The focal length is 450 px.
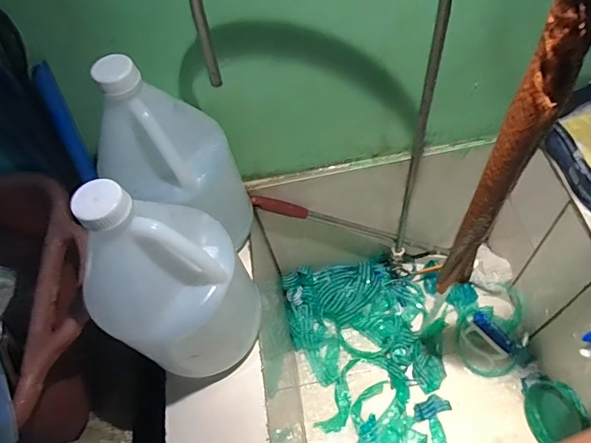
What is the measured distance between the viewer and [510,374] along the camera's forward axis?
85.0cm

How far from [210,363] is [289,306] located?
422 millimetres

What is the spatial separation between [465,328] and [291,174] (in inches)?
19.73

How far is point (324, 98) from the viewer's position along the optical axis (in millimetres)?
632

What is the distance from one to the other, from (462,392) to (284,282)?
430mm

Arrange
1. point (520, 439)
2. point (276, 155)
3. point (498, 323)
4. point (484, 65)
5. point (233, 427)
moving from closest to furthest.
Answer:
1. point (233, 427)
2. point (484, 65)
3. point (276, 155)
4. point (520, 439)
5. point (498, 323)

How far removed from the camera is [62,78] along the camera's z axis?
0.521 meters

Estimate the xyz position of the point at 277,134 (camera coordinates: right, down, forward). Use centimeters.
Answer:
(-2.3, -12.8, 66.9)

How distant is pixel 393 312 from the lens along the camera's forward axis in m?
0.935

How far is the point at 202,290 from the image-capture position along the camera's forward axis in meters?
0.431

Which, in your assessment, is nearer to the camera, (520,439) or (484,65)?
(484,65)

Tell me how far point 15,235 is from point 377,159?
569 millimetres

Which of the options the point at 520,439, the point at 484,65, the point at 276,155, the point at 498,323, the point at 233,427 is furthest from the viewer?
the point at 498,323

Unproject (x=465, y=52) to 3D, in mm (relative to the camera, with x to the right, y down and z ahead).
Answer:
(229, -228, 588)

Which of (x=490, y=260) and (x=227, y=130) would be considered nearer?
(x=227, y=130)

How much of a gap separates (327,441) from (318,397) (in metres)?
0.084

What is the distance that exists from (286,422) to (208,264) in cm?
57.2

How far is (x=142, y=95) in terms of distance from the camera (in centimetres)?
46.1

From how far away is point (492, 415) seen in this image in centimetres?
82.9

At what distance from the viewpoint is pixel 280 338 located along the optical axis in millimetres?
931

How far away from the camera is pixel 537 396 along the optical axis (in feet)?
2.579

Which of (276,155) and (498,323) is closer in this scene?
(276,155)

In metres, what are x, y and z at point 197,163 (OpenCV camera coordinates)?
(-0.107, -0.063, 0.511)
